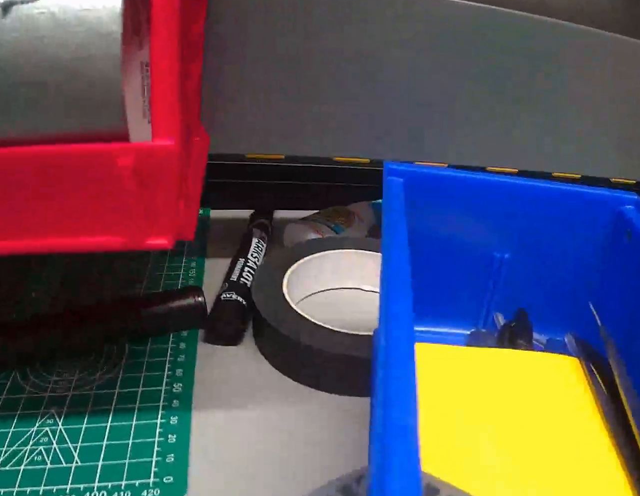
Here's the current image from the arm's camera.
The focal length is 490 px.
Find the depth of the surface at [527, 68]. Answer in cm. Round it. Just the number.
25

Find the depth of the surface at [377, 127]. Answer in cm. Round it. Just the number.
26

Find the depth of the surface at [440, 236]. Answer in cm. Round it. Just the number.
21

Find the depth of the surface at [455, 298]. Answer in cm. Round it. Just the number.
21

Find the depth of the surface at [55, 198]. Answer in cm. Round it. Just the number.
13

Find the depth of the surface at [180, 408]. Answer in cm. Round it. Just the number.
20

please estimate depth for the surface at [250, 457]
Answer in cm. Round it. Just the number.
18

